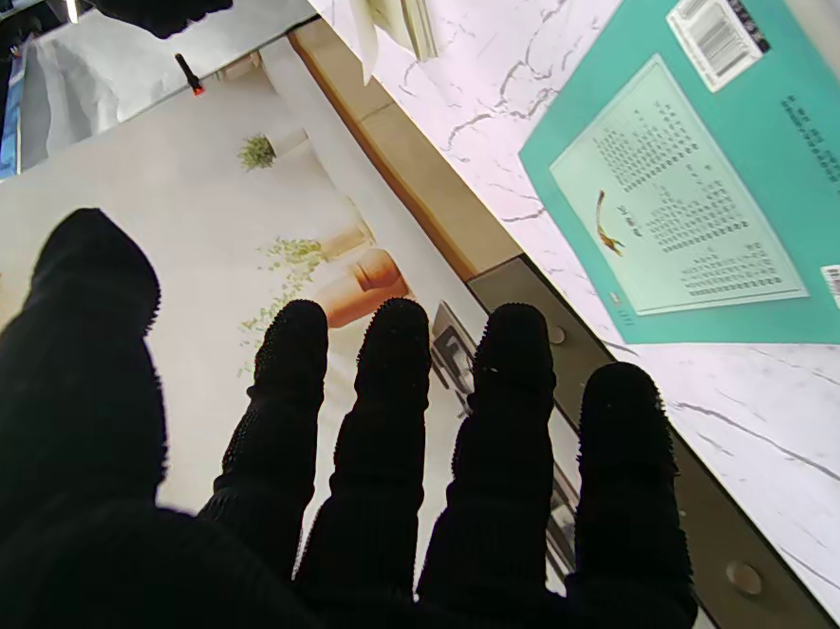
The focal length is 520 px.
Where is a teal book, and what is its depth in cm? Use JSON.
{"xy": [728, 174], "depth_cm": 18.1}
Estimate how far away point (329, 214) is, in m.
0.794
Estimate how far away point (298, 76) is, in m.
1.011
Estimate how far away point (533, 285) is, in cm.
60.5
